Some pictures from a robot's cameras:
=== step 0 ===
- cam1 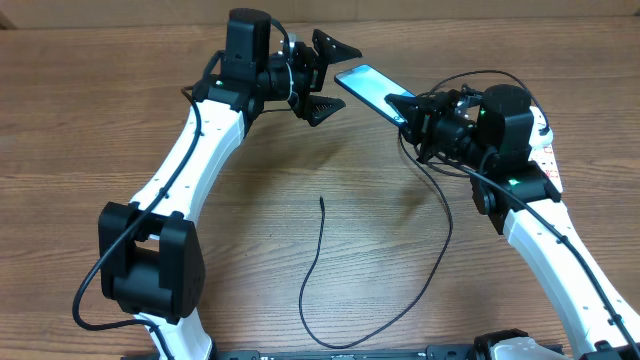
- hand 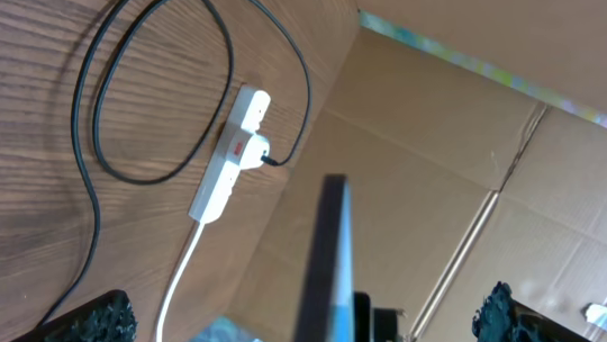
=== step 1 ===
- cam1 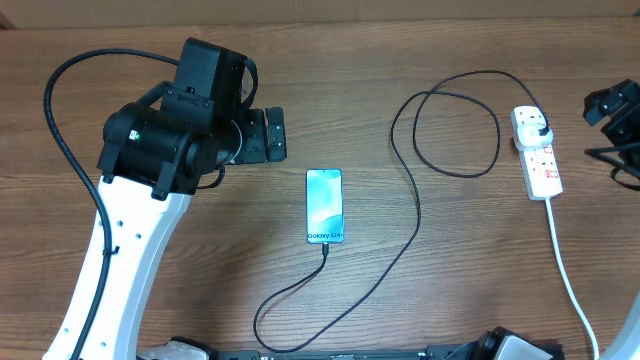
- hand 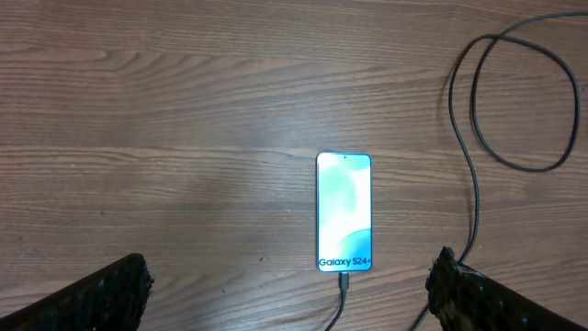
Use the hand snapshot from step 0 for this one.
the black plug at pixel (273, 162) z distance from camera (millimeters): 511
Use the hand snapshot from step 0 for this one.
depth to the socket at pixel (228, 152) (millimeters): 490
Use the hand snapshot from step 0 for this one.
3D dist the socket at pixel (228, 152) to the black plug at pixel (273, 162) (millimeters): 63
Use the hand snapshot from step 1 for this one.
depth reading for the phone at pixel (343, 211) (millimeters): 399
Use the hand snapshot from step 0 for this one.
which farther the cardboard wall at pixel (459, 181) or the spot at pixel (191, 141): cardboard wall at pixel (459, 181)
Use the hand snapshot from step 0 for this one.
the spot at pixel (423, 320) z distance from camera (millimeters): 811
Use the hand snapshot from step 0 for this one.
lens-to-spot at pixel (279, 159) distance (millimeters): 770
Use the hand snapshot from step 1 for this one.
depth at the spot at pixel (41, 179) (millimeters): 356
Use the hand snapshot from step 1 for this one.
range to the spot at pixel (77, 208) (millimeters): 361
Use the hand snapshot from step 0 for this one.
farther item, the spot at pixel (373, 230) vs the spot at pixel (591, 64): spot at pixel (373, 230)
